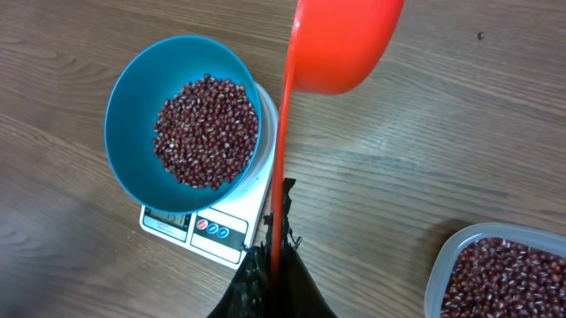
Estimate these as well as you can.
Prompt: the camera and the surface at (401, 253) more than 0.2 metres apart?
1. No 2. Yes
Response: 2

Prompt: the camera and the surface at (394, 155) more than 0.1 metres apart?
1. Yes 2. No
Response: 1

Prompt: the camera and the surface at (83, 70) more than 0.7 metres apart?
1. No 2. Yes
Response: 1

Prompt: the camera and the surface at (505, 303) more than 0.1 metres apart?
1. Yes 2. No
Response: 1

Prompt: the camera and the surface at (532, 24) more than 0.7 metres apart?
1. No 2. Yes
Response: 1

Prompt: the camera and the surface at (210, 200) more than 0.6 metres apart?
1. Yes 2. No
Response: 2

